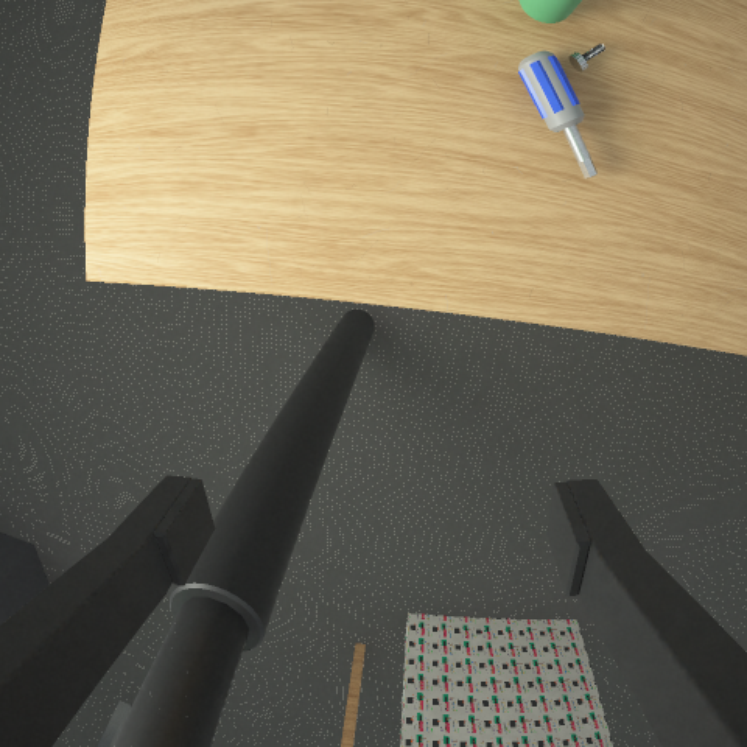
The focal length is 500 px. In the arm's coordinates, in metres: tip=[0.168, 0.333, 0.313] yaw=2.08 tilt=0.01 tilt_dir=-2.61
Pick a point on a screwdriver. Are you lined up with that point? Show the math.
Screwdriver: pixel (556, 103)
Where the gripper would land: (413, 280)
Error right in the picture ~ 0.078 m
Error up in the picture ~ 0.103 m
Picture right, in the arm's axes = (cos(yaw), sin(yaw)) = (cos(2.08), sin(2.08)) = (-0.487, 0.873)
Picture up, in the arm's axes = (-sin(yaw), cos(yaw)) = (-0.873, -0.487)
Move = error right * picture right + error up * picture up = 0.078 * (-0.487, 0.873) + 0.103 * (-0.873, -0.487) = (-0.128, 0.018) m
Goal = tip + move = (0.168, 0.333) + (-0.128, 0.018) = (0.040, 0.351) m
Length of the move = sqrt((-0.128)**2 + 0.018**2) = 0.129 m
Lined up (within 0.02 m)? 0.129 >= 0.02, so no
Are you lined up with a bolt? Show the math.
Bolt: pixel (582, 59)
Where the gripper would land: (413, 280)
Error right in the picture ~ 0.096 m
Error up in the picture ~ 0.133 m
Picture right, in the arm's axes = (cos(yaw), sin(yaw)) = (cos(2.08), sin(2.08)) = (-0.487, 0.873)
Picture up, in the arm's axes = (-sin(yaw), cos(yaw)) = (-0.873, -0.487)
Move = error right * picture right + error up * picture up = 0.096 * (-0.487, 0.873) + 0.133 * (-0.873, -0.487) = (-0.163, 0.019) m
Goal = tip + move = (0.168, 0.333) + (-0.163, 0.019) = (0.005, 0.352) m
Length of the move = sqrt((-0.163)**2 + 0.019**2) = 0.164 m
Lined up (within 0.02 m)? 0.164 >= 0.02, so no
